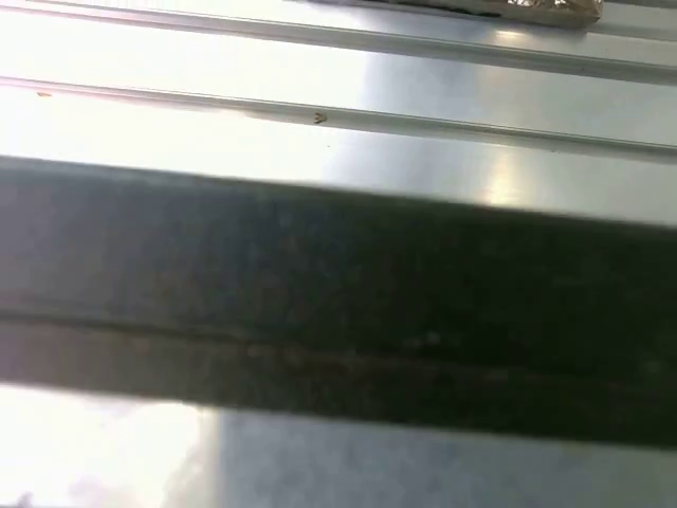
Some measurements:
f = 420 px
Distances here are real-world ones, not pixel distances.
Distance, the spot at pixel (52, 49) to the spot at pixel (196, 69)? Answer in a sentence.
The spot at pixel (52, 49) and the spot at pixel (196, 69) sit about 70 mm from each other.
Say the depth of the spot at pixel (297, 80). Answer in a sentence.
Measured from the camera, the spot at pixel (297, 80) is 200 mm away.
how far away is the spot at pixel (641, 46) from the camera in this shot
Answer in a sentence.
The estimated depth of the spot at pixel (641, 46) from the camera is 202 mm.
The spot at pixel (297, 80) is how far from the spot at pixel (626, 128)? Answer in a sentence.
The distance separating the spot at pixel (626, 128) and the spot at pixel (297, 80) is roughly 160 mm.
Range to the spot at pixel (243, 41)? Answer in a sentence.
The camera's distance to the spot at pixel (243, 41) comes out to 201 mm.
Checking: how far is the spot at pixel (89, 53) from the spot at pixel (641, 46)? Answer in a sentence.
distance from the spot at pixel (89, 53) to the spot at pixel (641, 46) is roughly 267 mm
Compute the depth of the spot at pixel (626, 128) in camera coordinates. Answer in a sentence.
Looking through the camera, the spot at pixel (626, 128) is about 200 mm away.
